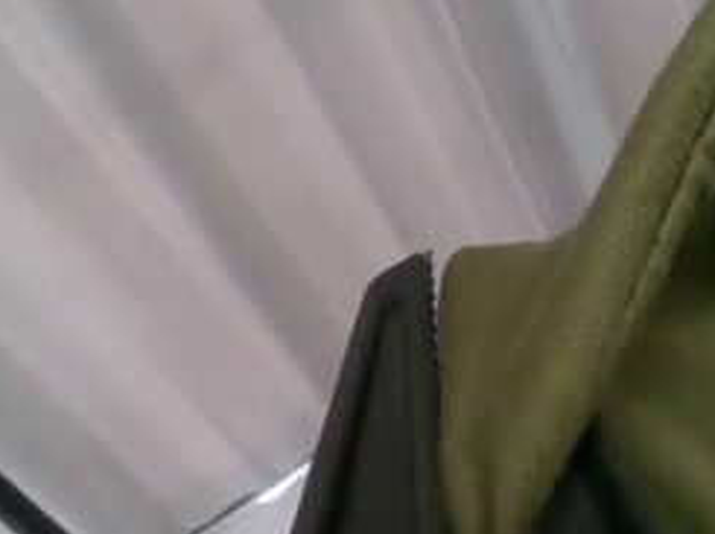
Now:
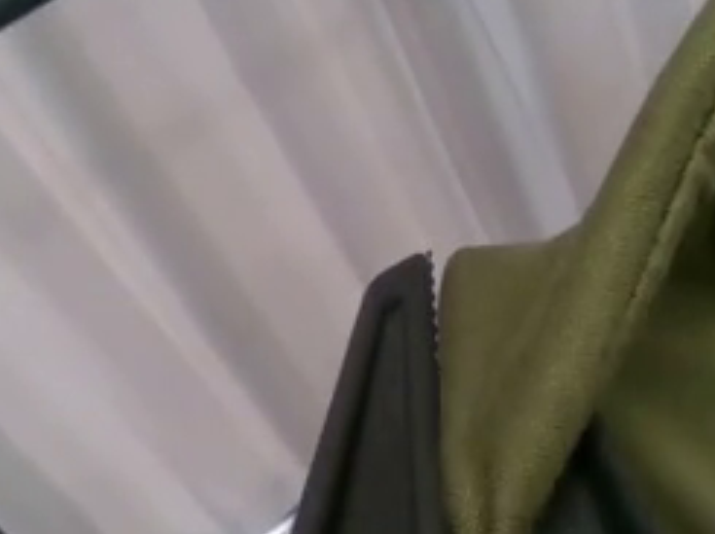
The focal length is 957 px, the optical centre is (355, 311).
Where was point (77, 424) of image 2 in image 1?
[102, 362]
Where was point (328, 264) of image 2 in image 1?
[354, 198]
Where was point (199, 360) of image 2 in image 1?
[224, 297]
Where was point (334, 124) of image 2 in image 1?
[360, 53]
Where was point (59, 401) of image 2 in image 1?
[83, 339]
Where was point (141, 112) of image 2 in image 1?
[161, 43]
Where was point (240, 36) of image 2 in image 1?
out of view
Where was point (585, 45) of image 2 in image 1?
out of view
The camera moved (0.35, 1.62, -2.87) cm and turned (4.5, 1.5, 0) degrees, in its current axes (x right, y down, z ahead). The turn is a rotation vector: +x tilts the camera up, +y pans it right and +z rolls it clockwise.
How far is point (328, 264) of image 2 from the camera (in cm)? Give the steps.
In image 1: (354, 198)
Lens distortion: small
Without the rotation = (354, 198) rotated by (-4.5, -1.5, 0) degrees = (329, 274)
Parallax in y = 274 − 264 = 10 px
Pixels from centre = 274 − 311 = -37 px
Depth = (focal length × move down − pixels from centre × move ahead) / parallax = (957 × 1.62 − (-37) × (-2.87)) / 10 = (1550.34 − 106.19) / 10 = 1444.15 / 10 = 144.4 cm
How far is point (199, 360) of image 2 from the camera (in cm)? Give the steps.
In image 1: (224, 297)
Lens distortion: small
Without the rotation = (224, 297) rotated by (-4.5, -1.5, 0) degrees = (198, 372)
Parallax in y = 372 − 360 = 12 px
Pixels from centre = 372 − 311 = 61 px
Depth = (focal length × move down − pixels from centre × move ahead) / parallax = (957 × 1.62 − 61 × (-2.87)) / 12 = (1550.34 − (-175.07)) / 12 = 1725.41 / 12 = 143.8 cm
